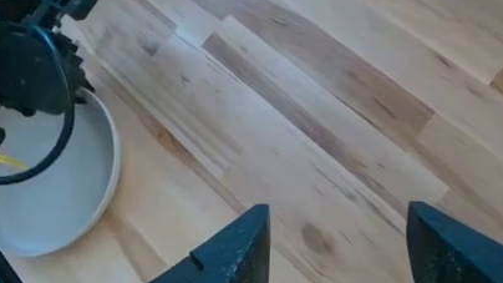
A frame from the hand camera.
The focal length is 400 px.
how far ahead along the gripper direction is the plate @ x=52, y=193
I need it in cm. 29.7 cm
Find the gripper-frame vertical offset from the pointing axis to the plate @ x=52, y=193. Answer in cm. Down 14.1 cm
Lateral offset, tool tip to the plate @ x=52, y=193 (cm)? Left 28.4 cm
